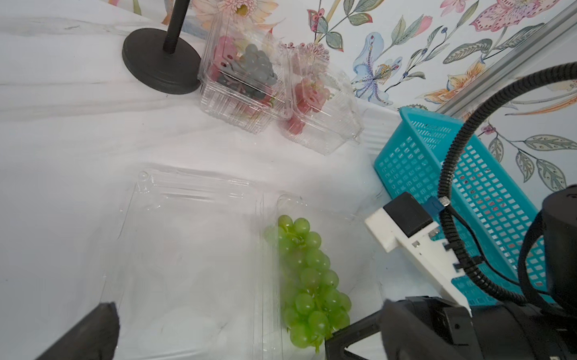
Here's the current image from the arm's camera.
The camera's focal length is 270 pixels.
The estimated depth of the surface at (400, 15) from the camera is 53cm.
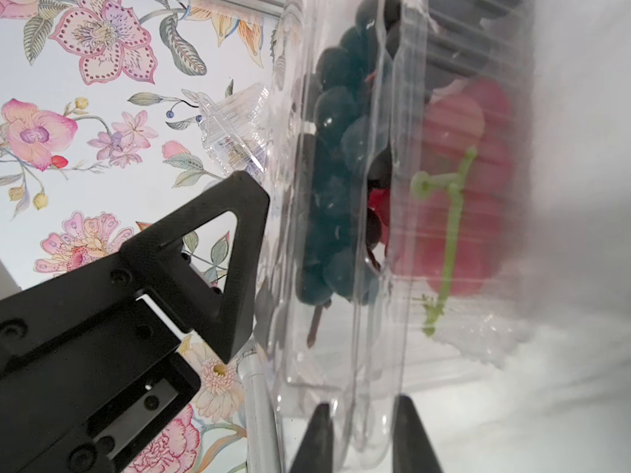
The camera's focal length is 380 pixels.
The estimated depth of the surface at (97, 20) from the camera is 65cm.
